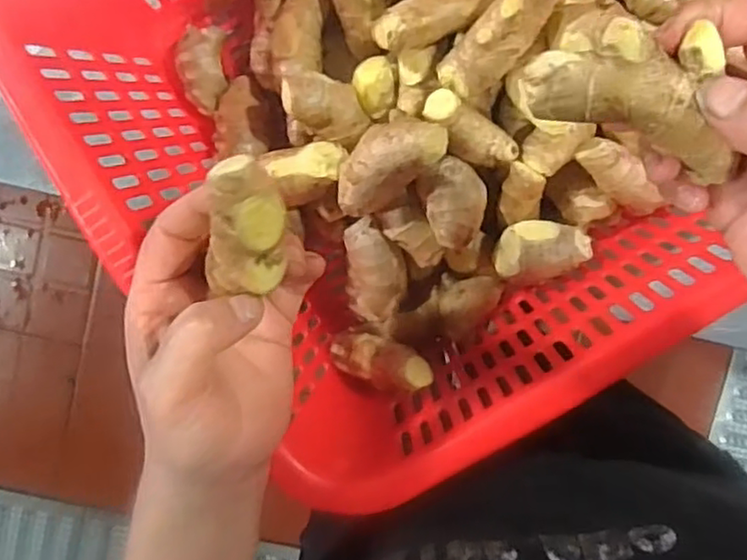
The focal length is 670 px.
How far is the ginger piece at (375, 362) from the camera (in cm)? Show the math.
Endpoints: (332, 343), (432, 383)
Physical size ≈ 6.3 cm
Size in the image = √((432 − 332)² + (383 − 343)²) = 108 px
Distance = focal length × physical size ÷ size in the image = 670 × 6.3 ÷ 108 = 39.1 cm
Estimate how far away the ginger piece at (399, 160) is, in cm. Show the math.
Endpoints: (344, 214), (439, 124)
Physical size ≈ 7.2 cm
Size in the image = √((439 − 344)² + (214 − 124)²) = 131 px
Distance = focal length × physical size ÷ size in the image = 670 × 7.2 ÷ 131 = 36.8 cm
